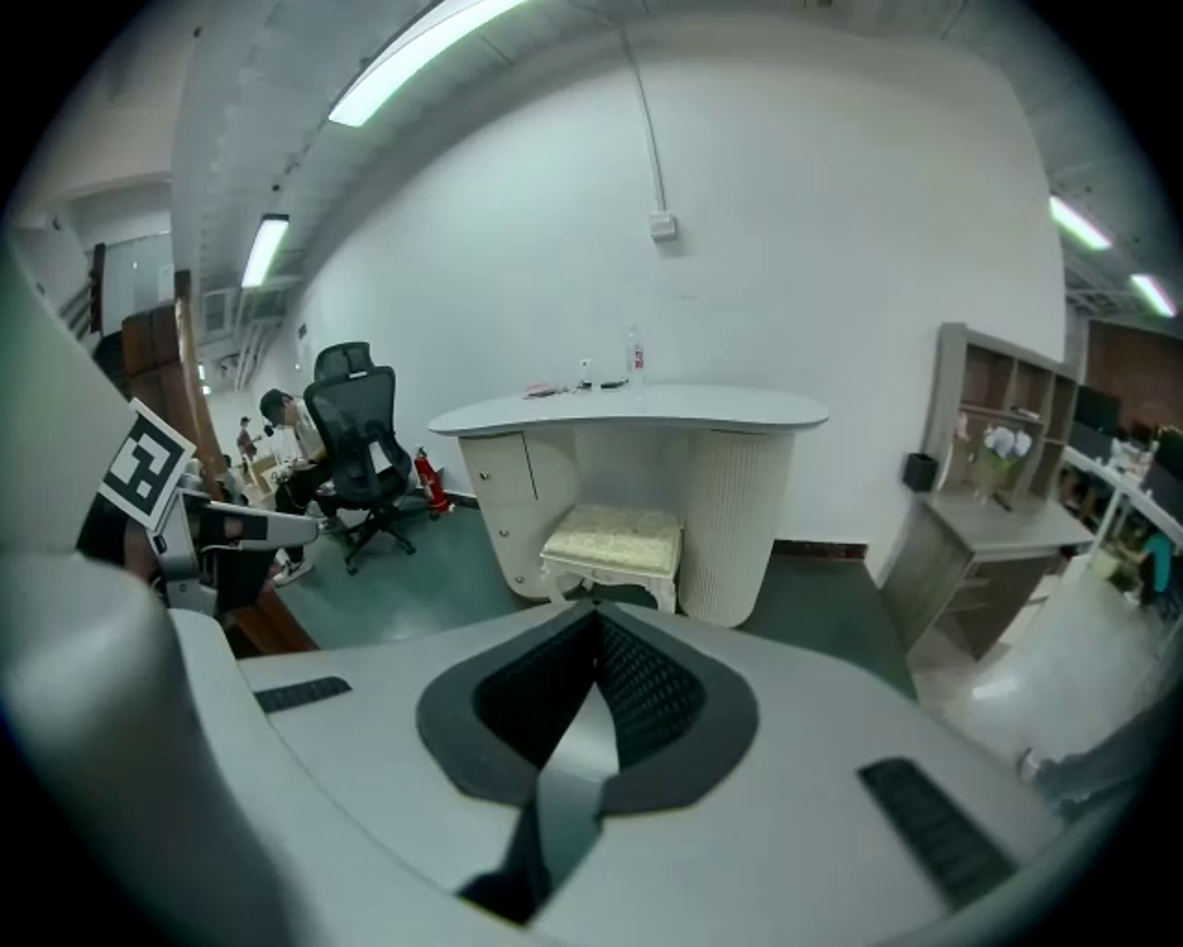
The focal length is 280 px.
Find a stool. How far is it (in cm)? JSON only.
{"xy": [614, 542], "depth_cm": 70.5}
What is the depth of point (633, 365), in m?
0.94
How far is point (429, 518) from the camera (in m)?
1.69
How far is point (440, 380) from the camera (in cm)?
140.3
